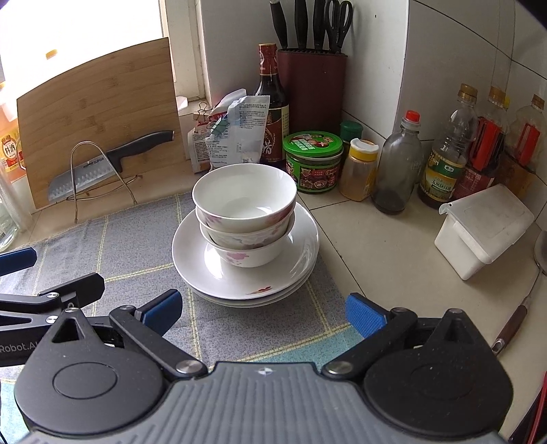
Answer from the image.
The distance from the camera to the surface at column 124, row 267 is 33.2 centimeters.
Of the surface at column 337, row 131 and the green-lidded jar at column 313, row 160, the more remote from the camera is the surface at column 337, row 131.
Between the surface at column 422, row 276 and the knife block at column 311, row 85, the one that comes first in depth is the surface at column 422, row 276.
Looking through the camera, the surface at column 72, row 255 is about 34.9 centimeters away.
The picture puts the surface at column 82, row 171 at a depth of 37.1 centimeters.
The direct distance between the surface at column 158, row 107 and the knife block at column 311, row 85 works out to 27.4 centimeters.
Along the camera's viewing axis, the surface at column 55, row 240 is 37.3 centimeters out.
